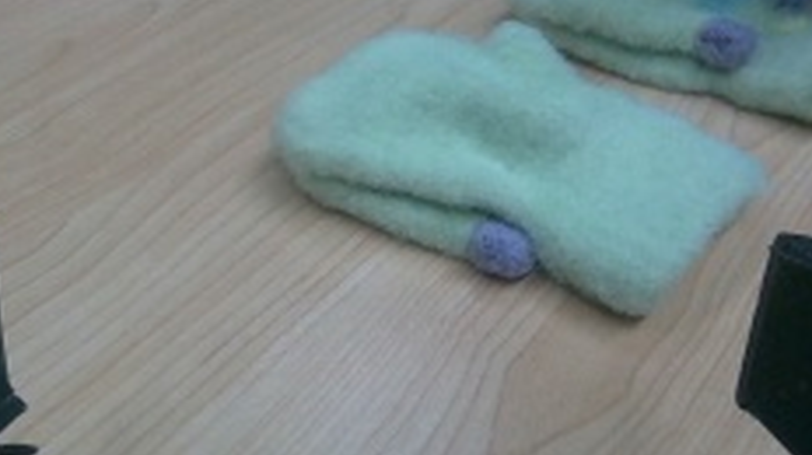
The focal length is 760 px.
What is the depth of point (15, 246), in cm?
20.5
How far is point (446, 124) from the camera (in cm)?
19.5
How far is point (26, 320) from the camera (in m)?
0.183
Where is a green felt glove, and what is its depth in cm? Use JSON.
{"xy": [453, 138], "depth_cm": 19.3}
